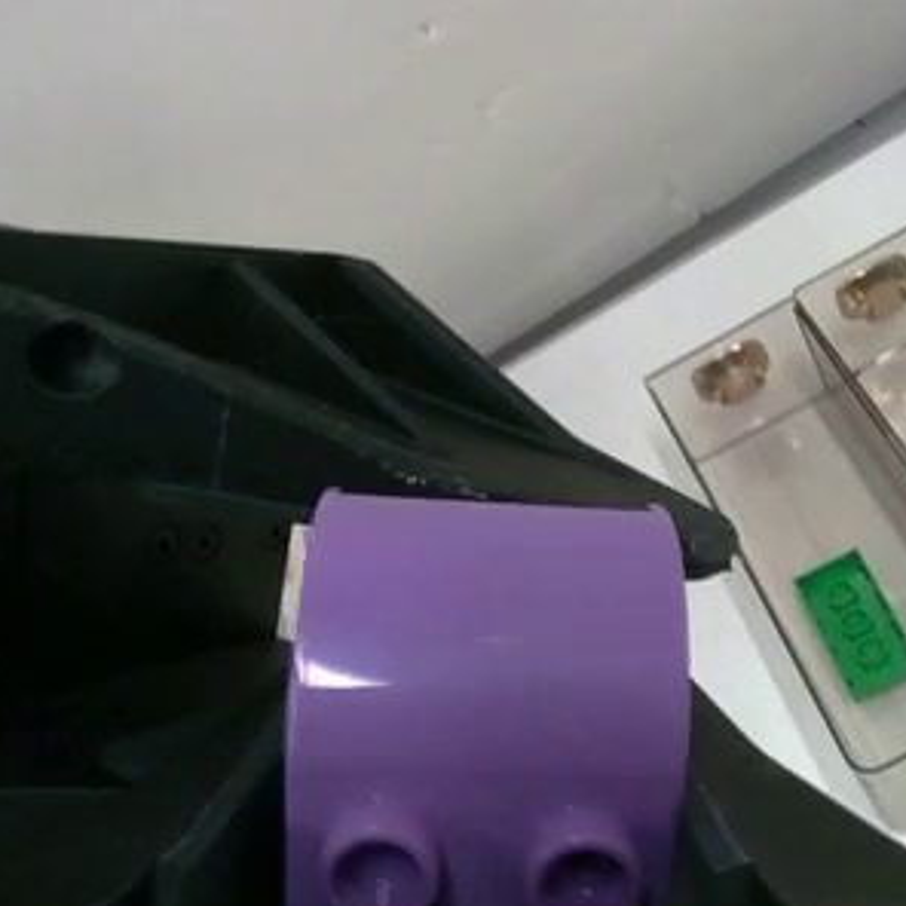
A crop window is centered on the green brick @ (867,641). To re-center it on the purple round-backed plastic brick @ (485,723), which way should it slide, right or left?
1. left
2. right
1. left
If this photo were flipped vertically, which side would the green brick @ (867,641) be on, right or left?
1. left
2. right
2. right
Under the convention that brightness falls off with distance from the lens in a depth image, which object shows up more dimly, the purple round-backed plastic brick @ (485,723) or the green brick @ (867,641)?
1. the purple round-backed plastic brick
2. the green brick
2. the green brick
